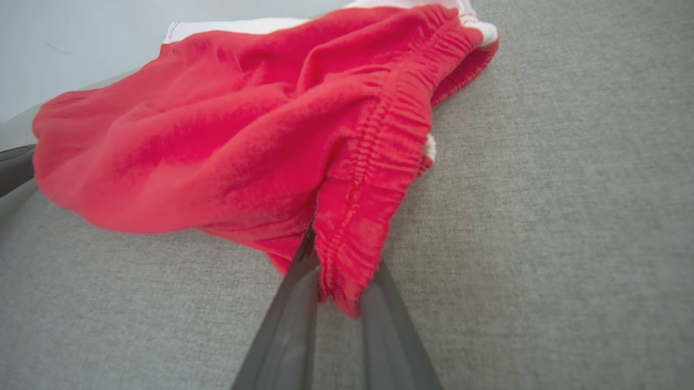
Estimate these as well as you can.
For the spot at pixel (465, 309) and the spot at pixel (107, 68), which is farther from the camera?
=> spot at pixel (107, 68)
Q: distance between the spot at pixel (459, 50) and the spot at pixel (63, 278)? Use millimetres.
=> 210
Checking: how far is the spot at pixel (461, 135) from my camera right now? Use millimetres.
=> 108
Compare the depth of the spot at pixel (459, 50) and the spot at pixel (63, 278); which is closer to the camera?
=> spot at pixel (459, 50)
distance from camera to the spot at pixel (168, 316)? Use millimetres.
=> 103
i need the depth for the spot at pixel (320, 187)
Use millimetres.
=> 85
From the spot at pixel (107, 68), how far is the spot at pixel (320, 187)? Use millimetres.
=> 648
